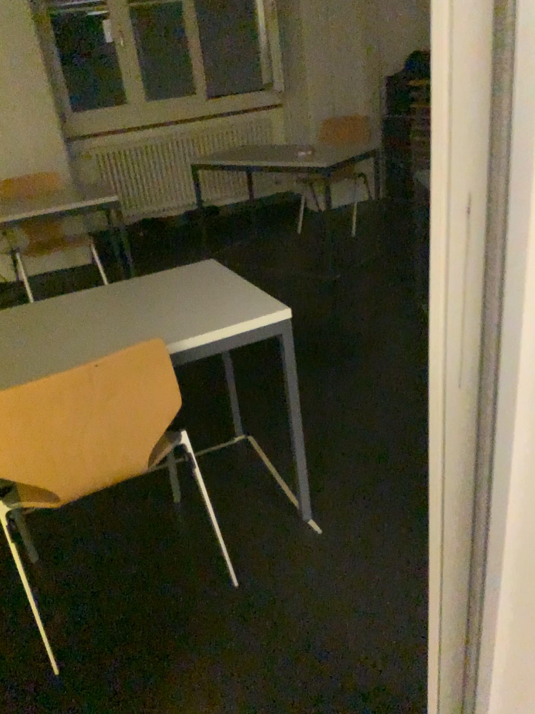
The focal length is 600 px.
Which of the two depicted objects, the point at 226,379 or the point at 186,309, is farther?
the point at 226,379

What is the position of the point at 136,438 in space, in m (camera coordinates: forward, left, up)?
(1.44, 0.31, -0.21)

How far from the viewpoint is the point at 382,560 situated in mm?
1717

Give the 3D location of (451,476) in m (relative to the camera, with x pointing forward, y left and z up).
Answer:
(0.69, -0.21, -0.15)

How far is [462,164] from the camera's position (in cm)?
52

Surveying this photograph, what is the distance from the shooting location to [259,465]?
2199mm

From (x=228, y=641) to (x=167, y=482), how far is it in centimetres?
74

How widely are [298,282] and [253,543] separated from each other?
239cm

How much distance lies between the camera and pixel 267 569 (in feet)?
5.68

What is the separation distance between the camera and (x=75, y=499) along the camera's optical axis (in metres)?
1.99

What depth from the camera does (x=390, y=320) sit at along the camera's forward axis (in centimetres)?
315

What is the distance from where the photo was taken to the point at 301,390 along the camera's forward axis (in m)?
2.63

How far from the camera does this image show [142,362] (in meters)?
1.33

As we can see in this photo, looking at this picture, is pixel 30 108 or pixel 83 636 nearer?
pixel 83 636

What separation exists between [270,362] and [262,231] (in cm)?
222

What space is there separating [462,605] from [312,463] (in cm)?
143

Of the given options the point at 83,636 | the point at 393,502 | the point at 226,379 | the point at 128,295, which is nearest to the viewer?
the point at 83,636

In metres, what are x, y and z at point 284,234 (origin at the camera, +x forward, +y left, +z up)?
(4.88, -0.15, 0.94)

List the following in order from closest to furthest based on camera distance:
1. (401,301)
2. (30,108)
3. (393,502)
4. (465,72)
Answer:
(465,72) < (393,502) < (401,301) < (30,108)

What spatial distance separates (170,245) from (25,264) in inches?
49.6

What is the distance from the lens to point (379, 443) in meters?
2.22

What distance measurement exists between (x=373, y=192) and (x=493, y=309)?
438cm

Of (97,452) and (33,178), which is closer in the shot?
(97,452)
